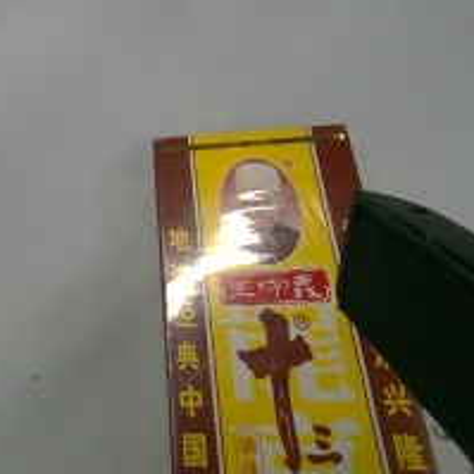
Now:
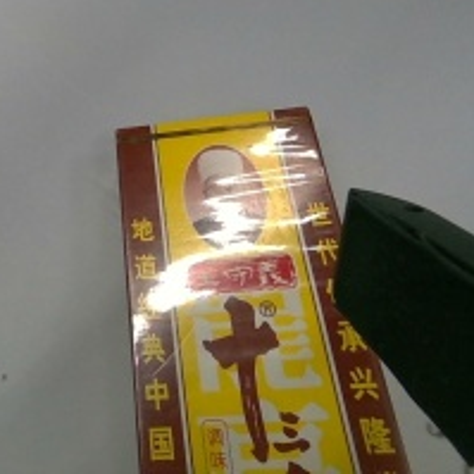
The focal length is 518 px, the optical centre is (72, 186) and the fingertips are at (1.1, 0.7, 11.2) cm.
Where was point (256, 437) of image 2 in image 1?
[290, 448]
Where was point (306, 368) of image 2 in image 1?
[339, 382]
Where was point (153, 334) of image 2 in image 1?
[188, 342]
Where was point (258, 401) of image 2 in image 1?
[291, 412]
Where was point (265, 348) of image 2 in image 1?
[299, 361]
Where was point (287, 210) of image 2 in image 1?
[322, 226]
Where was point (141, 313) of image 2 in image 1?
[176, 320]
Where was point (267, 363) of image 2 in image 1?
[301, 375]
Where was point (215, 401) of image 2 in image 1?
[249, 410]
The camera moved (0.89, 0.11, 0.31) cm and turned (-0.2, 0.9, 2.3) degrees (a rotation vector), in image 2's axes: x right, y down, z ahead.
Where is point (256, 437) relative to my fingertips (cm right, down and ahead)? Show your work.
Same point in image 1: (290, 448)
Lens distortion: small
With the camera's turn undone = (290, 448) rotated by (0.2, -0.9, -2.3) degrees = (290, 435)
Parallax in x = 290 - 256 = 34 px
Pixels from centre = 290 - 72 = 218 px
Depth = (focal length * move right - pixels from centre * move ahead) / parallax = (518 * 0.89 - 218 * 0.31) / 34 = (461.02 - 67.58) / 34 = 393.44 / 34 = 11.6 cm
Right of the camera = (x - centre x) * depth / focal length = (256 - 72) * 11.6 / 518 = 4.1 cm
Down from the camera = (y - centre y) * depth / focal length = (437 - 186) * 11.6 / 518 = 5.6 cm
Offset = (right, down, depth) - fingertips = (4.1, 5.6, 11.6) - (1.1, 0.7, 11.2) = (3.0, 4.9, 0.4) cm
Between the fingers? no
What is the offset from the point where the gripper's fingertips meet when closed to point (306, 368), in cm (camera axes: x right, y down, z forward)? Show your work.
Same point in image 1: (339, 382)
Lens distortion: small
With the camera's turn undone = (339, 382) rotated by (0.2, -0.9, -2.3) degrees = (336, 368)
Parallax in x = 336 - 306 = 30 px
Pixels from centre = 336 - 72 = 264 px
Depth = (focal length * move right - pixels from centre * move ahead) / parallax = (518 * 0.89 - 264 * 0.31) / 30 = (461.02 - 81.84) / 30 = 379.18 / 30 = 12.6 cm
Right of the camera = (x - centre x) * depth / focal length = (306 - 72) * 12.6 / 518 = 5.7 cm
Down from the camera = (y - centre y) * depth / focal length = (368 - 186) * 12.6 / 518 = 4.4 cm
Offset = (right, down, depth) - fingertips = (5.7, 4.4, 12.6) - (1.1, 0.7, 11.2) = (4.6, 3.7, 1.4) cm
Between the fingers? no
